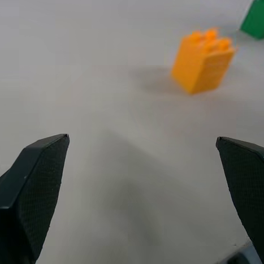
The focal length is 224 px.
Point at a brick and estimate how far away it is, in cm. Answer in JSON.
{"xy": [203, 60], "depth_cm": 17.4}
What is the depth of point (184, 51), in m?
0.190
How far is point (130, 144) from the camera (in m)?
0.148
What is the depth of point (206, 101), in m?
0.185
